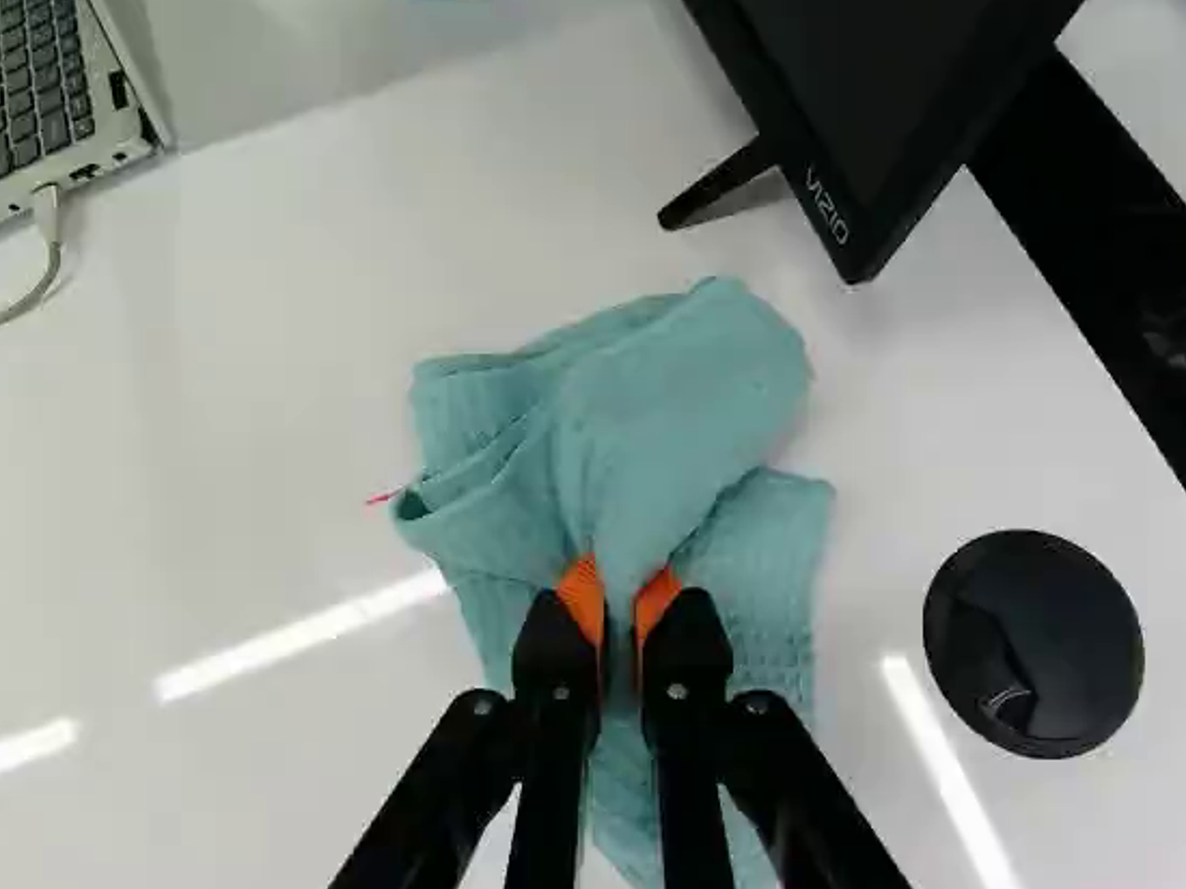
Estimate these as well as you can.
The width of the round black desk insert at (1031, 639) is 3.6 inches.
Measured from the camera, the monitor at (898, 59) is 5.5 inches away.
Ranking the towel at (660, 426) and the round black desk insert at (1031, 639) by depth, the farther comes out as the round black desk insert.
